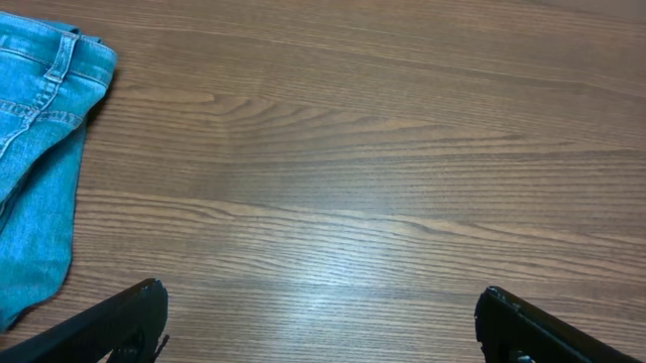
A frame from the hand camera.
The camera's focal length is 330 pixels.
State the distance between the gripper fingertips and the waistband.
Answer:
365 mm
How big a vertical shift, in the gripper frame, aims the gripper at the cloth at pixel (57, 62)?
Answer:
Up: 41 mm
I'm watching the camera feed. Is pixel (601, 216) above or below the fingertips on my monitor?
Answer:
Above
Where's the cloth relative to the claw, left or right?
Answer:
Left
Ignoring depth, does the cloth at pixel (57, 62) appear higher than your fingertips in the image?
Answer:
Yes
